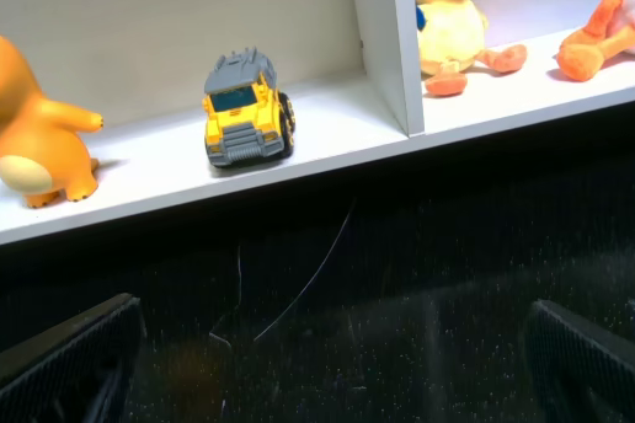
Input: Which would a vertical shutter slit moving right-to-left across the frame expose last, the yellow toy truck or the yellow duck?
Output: the yellow toy truck
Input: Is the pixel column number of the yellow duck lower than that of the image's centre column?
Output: no
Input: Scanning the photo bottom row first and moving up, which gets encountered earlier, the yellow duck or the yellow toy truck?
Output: the yellow toy truck
